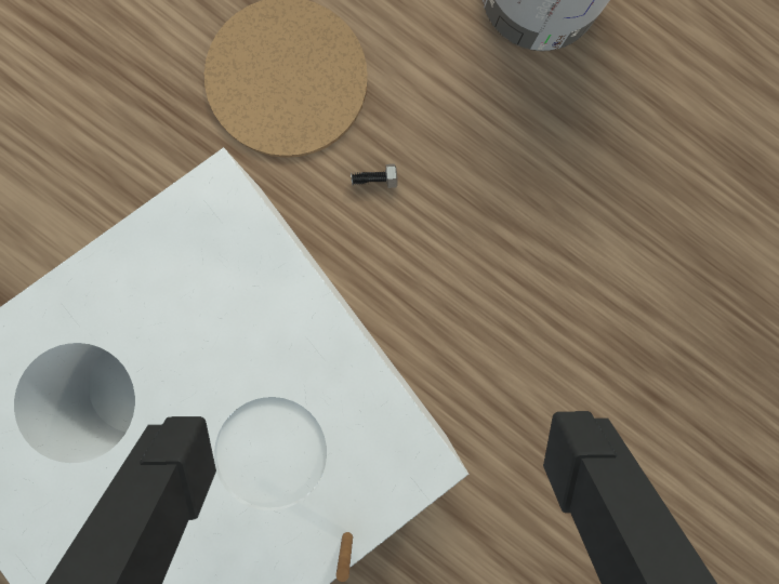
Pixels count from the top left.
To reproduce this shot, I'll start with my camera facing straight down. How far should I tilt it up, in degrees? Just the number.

3

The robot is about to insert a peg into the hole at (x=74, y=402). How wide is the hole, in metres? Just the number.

0.05

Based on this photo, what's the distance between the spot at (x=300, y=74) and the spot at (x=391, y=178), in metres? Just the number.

0.09

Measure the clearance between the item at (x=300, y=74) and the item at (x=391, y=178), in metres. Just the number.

0.02

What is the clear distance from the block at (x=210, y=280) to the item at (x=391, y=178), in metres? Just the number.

0.04

